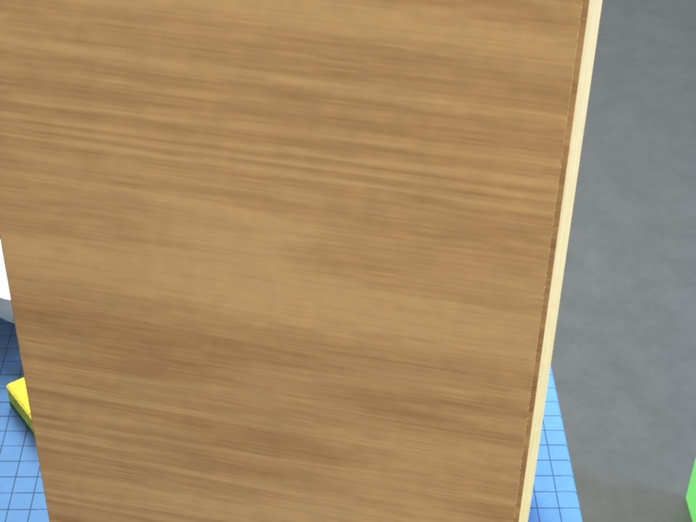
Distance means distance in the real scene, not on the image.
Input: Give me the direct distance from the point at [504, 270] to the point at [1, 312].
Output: About 28.8 inches.
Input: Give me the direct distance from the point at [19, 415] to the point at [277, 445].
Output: About 21.6 inches.
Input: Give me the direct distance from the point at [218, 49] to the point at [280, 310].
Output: About 5.4 inches.
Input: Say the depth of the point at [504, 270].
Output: About 23.8 inches.
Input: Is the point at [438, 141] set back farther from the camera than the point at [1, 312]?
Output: No.
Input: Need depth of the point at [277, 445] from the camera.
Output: About 27.7 inches.
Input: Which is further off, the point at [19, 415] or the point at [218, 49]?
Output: The point at [19, 415].
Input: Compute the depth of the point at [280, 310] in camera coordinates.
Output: About 25.5 inches.
